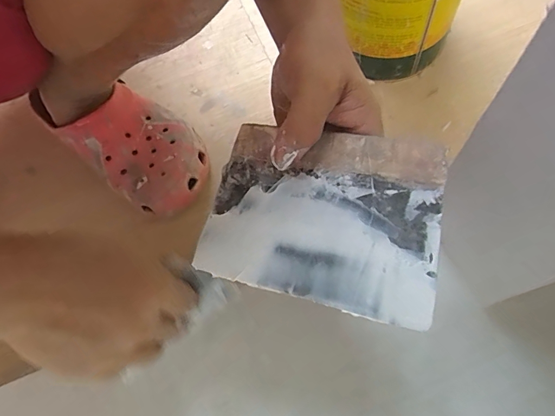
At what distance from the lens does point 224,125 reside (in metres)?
0.49

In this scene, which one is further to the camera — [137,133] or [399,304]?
[137,133]

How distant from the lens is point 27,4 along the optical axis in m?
0.25

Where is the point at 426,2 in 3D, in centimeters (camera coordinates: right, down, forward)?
(14.5, -19.9, 38.0)

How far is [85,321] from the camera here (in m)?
0.22

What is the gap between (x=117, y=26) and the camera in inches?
9.71

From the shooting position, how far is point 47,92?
0.41m

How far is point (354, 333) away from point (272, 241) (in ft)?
0.40

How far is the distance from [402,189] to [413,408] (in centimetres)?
17.4

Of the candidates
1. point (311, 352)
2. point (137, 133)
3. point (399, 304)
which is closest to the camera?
point (399, 304)

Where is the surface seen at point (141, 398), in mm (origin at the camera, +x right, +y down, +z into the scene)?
(-106, 149, 317)

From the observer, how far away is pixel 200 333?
0.32 meters

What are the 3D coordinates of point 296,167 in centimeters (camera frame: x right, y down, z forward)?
(1.2, -2.5, 24.2)

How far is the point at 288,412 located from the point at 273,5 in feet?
0.99

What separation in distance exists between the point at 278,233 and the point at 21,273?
0.441ft

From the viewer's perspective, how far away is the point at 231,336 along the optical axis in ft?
1.06

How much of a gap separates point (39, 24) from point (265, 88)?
11.00 inches

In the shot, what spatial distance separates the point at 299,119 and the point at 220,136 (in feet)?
0.93

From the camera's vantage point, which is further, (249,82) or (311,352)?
(249,82)

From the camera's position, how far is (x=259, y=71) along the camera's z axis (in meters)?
0.51

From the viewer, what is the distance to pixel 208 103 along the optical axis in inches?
19.92

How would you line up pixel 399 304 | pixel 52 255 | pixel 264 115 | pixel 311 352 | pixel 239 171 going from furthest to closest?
pixel 264 115, pixel 311 352, pixel 239 171, pixel 52 255, pixel 399 304
